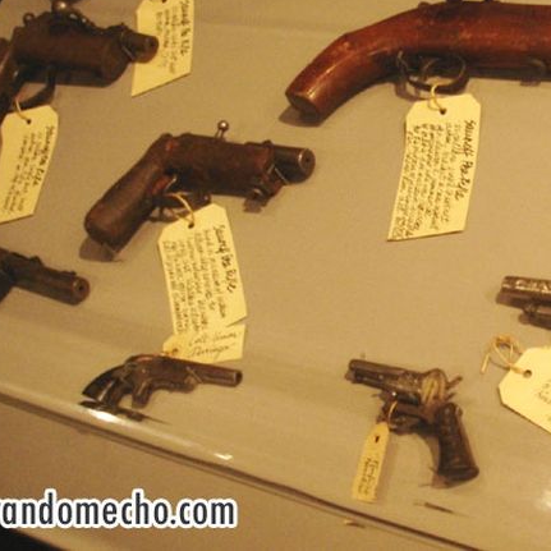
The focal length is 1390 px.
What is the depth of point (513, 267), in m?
1.075
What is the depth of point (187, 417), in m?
1.107
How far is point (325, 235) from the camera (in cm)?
116.2
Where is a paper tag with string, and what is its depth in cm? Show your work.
Pixel: (203, 287)
Edges: (197, 210), (210, 362)
Size in pixels = sqrt((210 - 197)**2 + (362 - 210)**2) = 153 px
Real size ~ 12.9 cm
Distance = focal length * real size / size in pixels = 1390 * 12.9 / 153 = 117.2 cm
